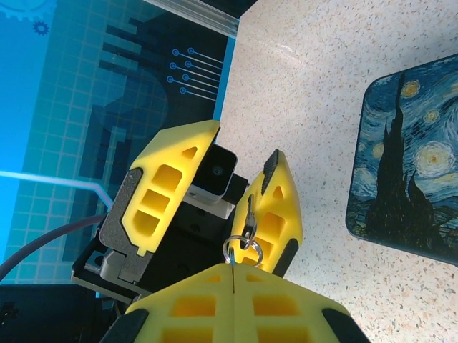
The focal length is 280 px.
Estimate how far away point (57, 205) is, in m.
0.64
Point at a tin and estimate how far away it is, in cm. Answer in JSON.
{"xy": [408, 171], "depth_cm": 18.8}
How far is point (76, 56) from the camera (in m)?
0.64
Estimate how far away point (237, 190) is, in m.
0.22
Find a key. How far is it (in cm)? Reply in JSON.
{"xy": [249, 214], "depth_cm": 12.6}
